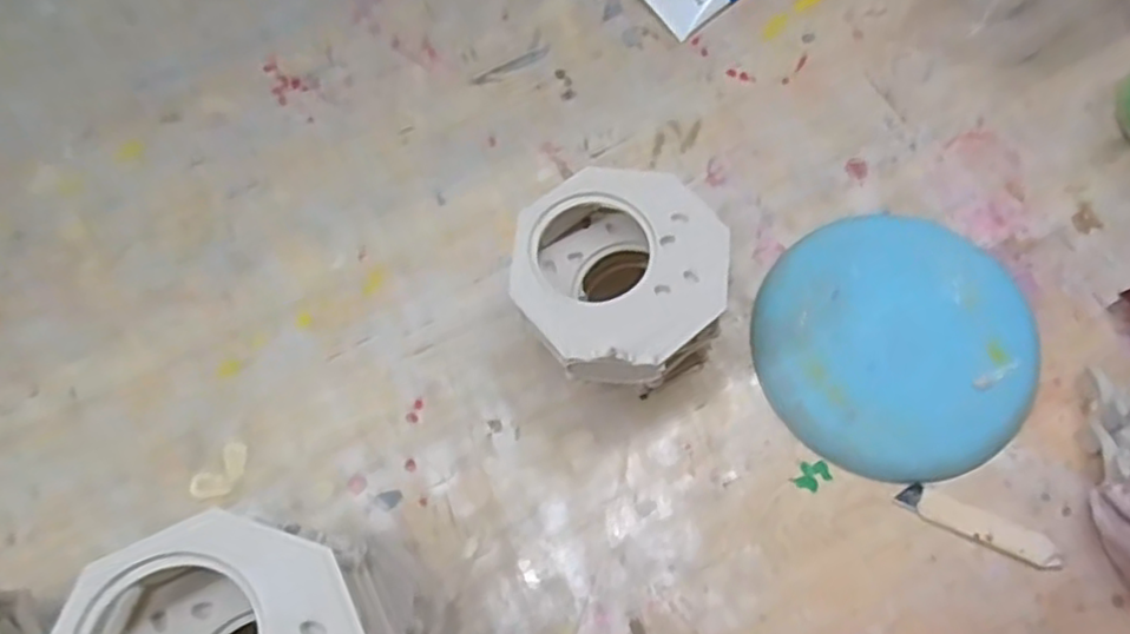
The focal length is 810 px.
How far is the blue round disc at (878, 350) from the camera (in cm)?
53.0
